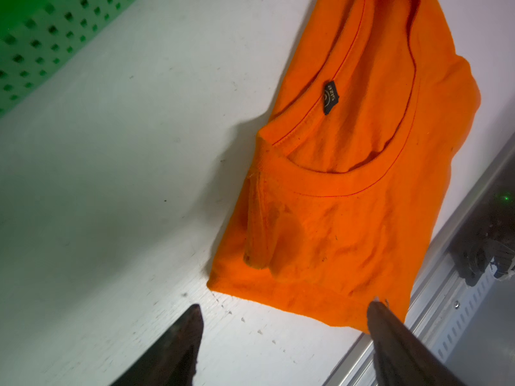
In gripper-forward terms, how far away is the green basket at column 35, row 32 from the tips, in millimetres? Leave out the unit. 44
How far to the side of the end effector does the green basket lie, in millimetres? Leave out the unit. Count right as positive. -104
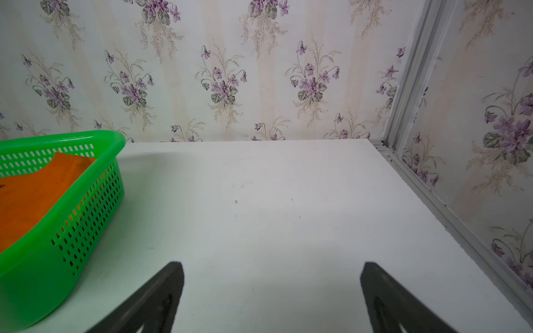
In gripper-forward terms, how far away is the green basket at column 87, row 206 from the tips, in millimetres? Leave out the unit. 113
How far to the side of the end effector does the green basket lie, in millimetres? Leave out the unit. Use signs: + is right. -216
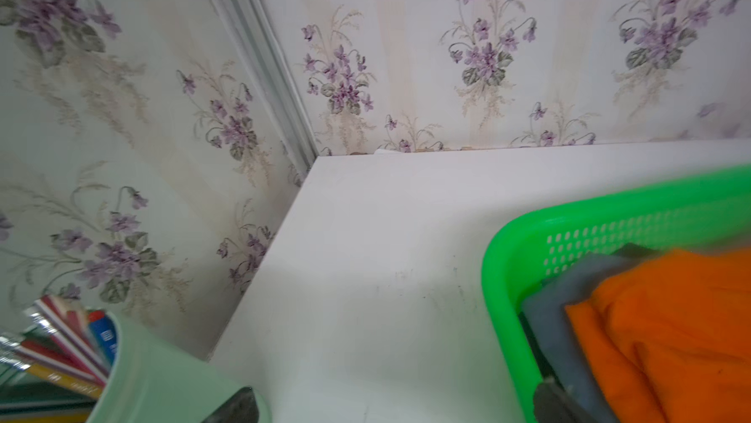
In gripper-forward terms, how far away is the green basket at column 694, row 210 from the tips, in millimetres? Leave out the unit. 149
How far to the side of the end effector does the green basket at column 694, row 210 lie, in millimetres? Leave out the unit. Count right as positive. +237
